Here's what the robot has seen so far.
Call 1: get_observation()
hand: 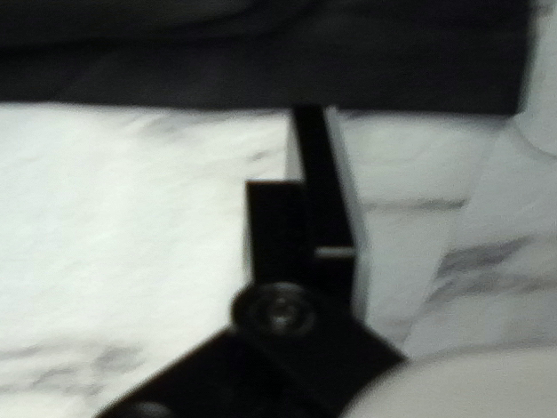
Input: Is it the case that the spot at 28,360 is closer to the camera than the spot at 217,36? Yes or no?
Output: no
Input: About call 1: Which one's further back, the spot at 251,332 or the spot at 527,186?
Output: spot at 527,186
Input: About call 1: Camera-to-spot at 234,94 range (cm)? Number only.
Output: 27.6
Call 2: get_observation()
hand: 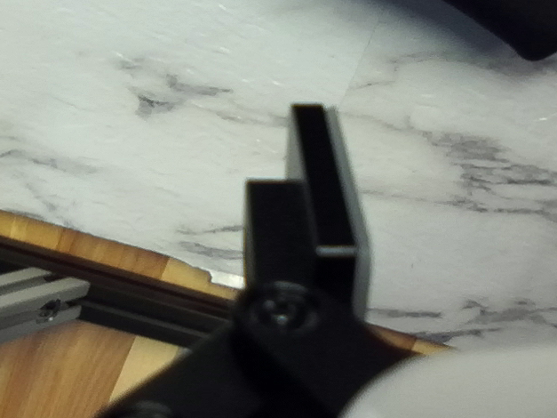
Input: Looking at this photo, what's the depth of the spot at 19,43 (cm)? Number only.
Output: 36.7
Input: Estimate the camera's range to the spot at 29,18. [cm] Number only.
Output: 36.3
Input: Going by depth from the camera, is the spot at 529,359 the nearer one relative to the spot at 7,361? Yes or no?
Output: yes
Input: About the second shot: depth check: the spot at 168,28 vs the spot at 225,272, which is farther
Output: spot at 225,272
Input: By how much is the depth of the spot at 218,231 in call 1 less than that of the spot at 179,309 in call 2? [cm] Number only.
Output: 12.3
